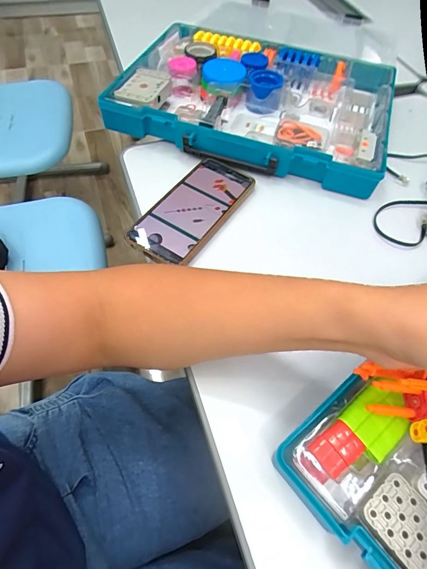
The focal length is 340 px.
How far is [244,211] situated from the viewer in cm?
39.1

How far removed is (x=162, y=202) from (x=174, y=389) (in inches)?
9.86

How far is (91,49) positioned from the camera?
1.556 metres

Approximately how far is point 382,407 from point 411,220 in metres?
0.240

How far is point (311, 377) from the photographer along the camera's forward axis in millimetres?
294

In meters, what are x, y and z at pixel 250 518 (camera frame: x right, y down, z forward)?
(0.027, 0.171, 0.247)

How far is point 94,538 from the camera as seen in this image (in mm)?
330

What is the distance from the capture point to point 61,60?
153.8 centimetres

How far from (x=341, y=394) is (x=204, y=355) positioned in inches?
4.20

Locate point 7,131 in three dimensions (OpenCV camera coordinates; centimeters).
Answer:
(-54.4, -40.4, 89.3)

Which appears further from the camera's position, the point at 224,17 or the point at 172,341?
the point at 224,17

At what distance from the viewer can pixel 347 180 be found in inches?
15.39

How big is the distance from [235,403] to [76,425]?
0.212 m

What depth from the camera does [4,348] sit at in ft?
0.688

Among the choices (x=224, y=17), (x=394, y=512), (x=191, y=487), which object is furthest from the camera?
(x=224, y=17)

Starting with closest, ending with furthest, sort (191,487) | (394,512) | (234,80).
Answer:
(394,512) → (191,487) → (234,80)

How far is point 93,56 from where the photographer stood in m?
1.570

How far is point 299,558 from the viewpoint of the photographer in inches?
9.25

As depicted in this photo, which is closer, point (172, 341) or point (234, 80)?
point (172, 341)

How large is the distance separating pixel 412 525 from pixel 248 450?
0.113 meters

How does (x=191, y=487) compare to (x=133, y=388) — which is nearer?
(x=191, y=487)

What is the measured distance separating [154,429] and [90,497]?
0.290ft

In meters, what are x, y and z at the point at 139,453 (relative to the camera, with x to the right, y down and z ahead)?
(-0.083, 0.187, 0.375)
